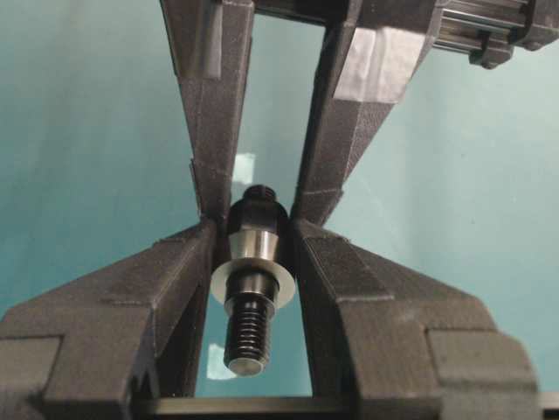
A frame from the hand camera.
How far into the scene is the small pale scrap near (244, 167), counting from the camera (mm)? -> Approximately 238 mm.
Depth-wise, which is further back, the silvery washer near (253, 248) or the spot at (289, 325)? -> The spot at (289, 325).
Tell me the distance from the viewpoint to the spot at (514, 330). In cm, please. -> Approximately 24.3 cm.
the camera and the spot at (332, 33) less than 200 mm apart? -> Yes.
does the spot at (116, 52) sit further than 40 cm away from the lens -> No.
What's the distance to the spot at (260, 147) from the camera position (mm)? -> Approximately 241 mm.
